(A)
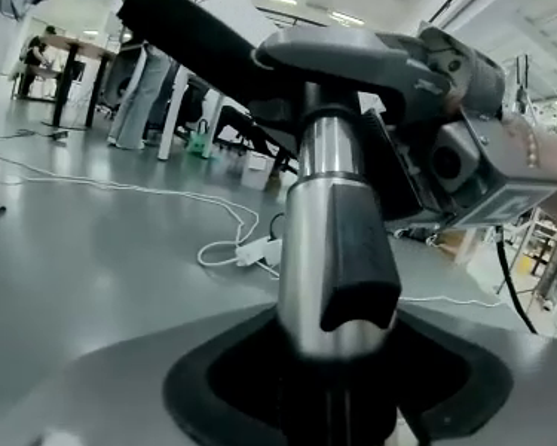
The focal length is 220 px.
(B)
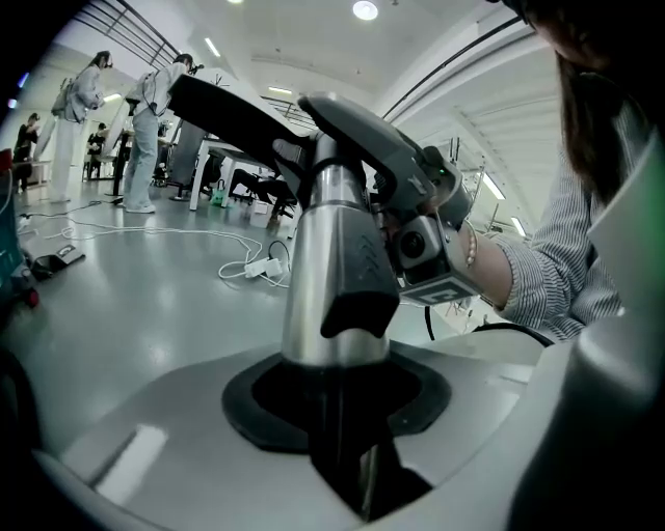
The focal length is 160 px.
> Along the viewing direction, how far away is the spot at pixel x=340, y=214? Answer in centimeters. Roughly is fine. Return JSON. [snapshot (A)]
{"result_cm": 7}
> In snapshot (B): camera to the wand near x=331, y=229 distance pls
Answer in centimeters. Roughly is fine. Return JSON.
{"result_cm": 6}
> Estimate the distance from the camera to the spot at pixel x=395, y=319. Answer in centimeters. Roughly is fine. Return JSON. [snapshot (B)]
{"result_cm": 86}
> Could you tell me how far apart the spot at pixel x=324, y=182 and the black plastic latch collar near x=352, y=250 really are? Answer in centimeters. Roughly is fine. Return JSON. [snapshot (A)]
{"result_cm": 3}
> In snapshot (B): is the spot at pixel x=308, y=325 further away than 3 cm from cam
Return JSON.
{"result": true}
